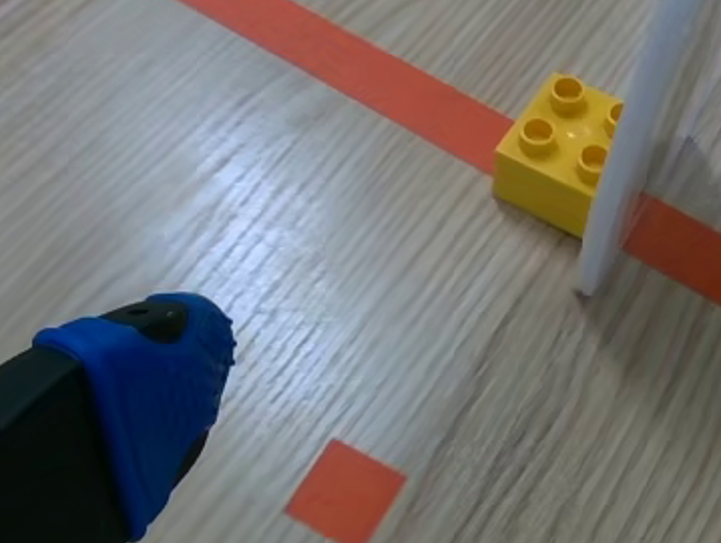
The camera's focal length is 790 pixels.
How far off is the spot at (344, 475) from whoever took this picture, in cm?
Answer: Roughly 17.9 cm
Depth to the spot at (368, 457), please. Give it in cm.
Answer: Roughly 18.1 cm
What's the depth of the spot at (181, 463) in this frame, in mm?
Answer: Roughly 109 mm
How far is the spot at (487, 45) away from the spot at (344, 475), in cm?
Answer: Roughly 13.5 cm
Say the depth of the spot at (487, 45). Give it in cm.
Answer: Roughly 23.8 cm
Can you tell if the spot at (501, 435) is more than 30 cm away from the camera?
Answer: No
